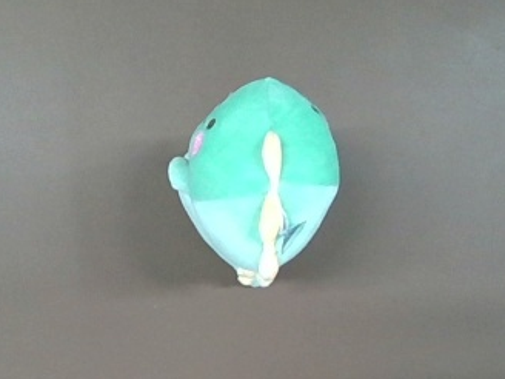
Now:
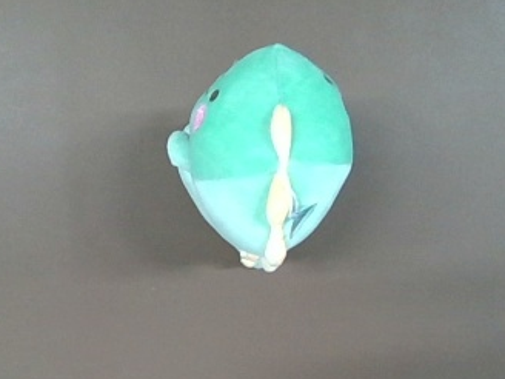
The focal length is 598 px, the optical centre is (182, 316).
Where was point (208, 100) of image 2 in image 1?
[205, 128]
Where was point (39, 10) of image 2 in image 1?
[49, 47]
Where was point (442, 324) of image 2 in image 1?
[431, 340]
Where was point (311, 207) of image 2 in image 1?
[301, 224]
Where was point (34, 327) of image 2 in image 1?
[41, 343]
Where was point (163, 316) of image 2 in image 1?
[165, 333]
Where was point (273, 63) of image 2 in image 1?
[264, 95]
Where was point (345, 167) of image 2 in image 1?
[332, 188]
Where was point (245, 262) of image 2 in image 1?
[242, 280]
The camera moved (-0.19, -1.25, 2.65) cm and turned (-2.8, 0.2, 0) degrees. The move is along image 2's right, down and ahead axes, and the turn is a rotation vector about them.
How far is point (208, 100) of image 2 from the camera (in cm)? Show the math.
Same point in image 1: (205, 128)
Lens distortion: small
With the camera's turn undone = (205, 128) rotated by (2.8, -0.2, 0) degrees = (203, 95)
Parallax in x = 203 − 208 = -5 px, too small to triangulate
Depth ≈ 36.8 cm
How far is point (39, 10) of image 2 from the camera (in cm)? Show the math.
Same point in image 1: (49, 47)
Lens distortion: small
With the camera's turn undone = (49, 47) rotated by (2.8, -0.2, 0) degrees = (44, 11)
Parallax in x = 44 − 39 = 5 px, too small to triangulate
Depth ≈ 49.1 cm
